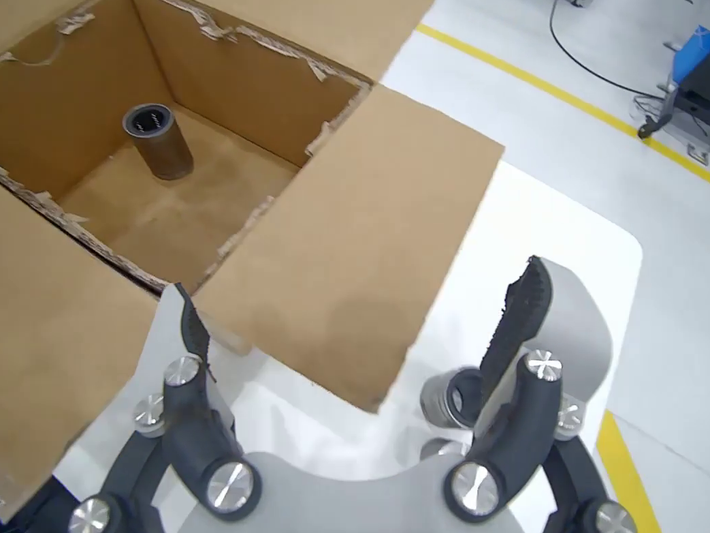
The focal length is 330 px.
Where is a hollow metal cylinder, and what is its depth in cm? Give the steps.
Position in the image: (150, 123)
Edge pixels: (139, 151), (180, 131)
Size in the image = sqrt((180 - 139)^2 + (151 - 131)^2) = 46 px
Actual size ≈ 4.8 cm
Depth = focal length * actual size / size in the image = 330 * 4.8 / 46 = 34.4 cm
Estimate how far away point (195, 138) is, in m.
0.418
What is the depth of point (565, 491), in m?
0.070
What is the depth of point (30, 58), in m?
0.273
